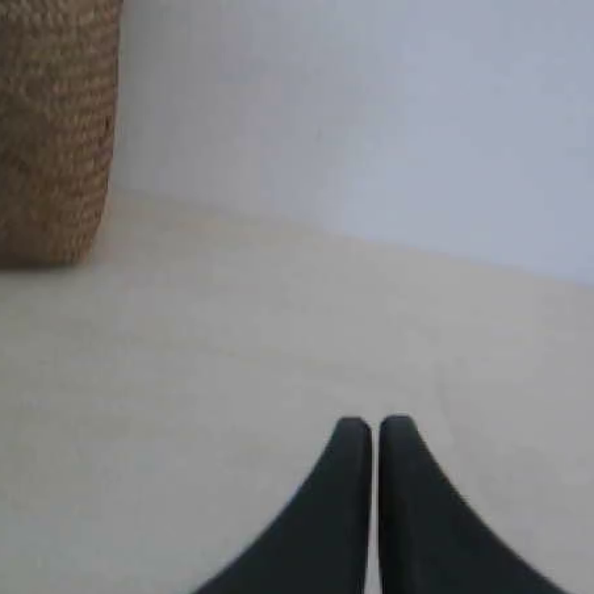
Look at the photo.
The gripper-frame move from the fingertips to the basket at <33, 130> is 23.7 centimetres left, 1.7 centimetres up and 36.0 centimetres forward.
